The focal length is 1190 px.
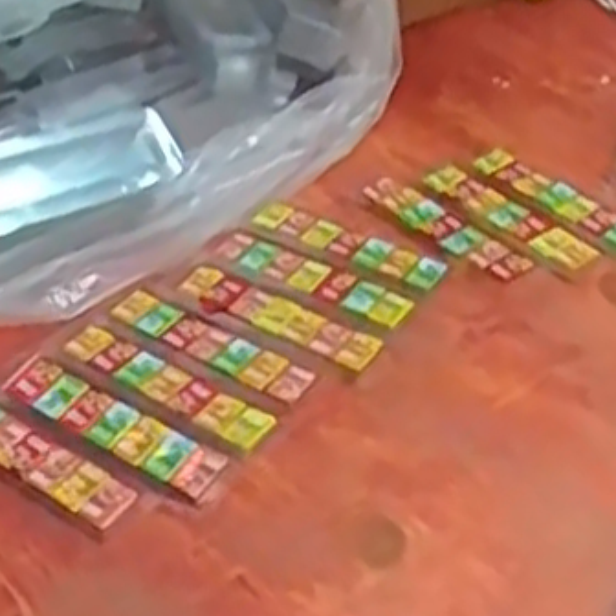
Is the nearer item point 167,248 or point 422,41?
point 167,248

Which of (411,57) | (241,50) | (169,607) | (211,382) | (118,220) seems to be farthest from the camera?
(411,57)

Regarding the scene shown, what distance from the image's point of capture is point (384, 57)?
805 millimetres

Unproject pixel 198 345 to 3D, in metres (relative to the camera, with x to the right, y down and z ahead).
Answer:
(-0.056, 0.019, 0.618)

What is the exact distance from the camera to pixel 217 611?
508 millimetres

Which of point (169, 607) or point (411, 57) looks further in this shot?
point (411, 57)

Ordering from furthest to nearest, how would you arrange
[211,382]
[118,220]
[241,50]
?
[241,50]
[118,220]
[211,382]

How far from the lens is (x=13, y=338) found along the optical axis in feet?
2.09

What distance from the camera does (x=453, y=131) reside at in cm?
81.4

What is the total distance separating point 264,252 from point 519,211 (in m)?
0.16

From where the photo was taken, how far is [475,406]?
1.988ft

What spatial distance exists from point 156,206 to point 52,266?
72 mm

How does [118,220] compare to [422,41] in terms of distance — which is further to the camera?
[422,41]

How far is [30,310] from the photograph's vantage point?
0.64 m

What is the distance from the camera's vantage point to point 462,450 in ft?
1.92

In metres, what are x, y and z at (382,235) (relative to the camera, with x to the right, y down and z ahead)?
(0.043, -0.043, 0.702)

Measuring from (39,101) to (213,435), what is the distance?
0.27m

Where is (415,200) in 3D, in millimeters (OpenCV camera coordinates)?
(65, -66, 728)

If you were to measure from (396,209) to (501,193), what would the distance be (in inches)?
2.75

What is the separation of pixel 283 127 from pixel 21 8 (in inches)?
7.07

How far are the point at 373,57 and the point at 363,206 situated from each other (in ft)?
0.46

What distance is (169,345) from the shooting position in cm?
61.7

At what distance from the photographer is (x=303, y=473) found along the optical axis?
1.865ft
